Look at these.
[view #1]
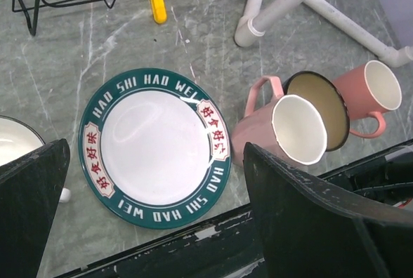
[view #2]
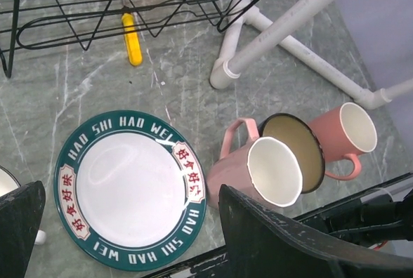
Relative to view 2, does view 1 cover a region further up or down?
down

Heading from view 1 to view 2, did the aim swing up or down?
up

